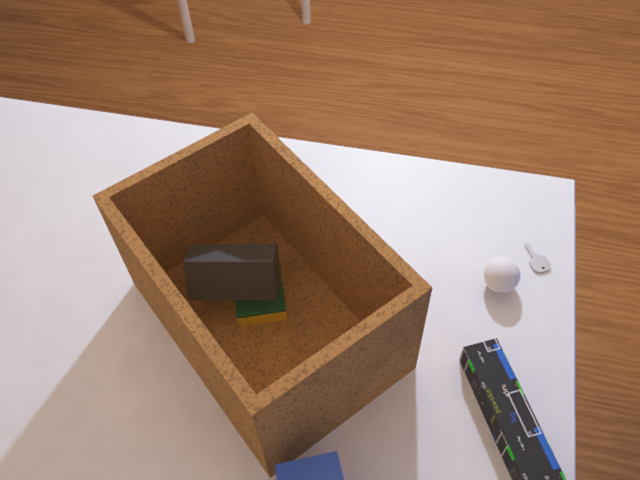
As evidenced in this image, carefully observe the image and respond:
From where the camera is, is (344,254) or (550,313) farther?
(550,313)

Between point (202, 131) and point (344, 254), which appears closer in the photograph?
point (344, 254)

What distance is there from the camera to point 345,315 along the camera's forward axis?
0.779m

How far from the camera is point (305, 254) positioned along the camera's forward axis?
31.96 inches

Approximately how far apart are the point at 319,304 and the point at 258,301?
76mm

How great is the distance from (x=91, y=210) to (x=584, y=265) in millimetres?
1148

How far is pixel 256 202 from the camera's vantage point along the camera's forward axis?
844mm

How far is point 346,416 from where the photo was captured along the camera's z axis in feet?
2.284

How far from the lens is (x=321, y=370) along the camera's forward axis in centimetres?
56.5

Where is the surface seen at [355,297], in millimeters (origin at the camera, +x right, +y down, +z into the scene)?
(40, 65, 745)

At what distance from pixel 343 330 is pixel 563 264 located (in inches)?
11.44

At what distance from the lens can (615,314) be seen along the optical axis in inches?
57.81

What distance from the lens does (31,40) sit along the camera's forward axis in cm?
212.0

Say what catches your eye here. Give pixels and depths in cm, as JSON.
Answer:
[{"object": "key", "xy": [537, 261], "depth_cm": 81.6}]

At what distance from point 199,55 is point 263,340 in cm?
149.7

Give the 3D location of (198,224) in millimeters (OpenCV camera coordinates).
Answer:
(-148, -19, 799)

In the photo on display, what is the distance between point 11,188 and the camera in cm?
91.7

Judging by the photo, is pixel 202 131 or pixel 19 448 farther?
pixel 202 131
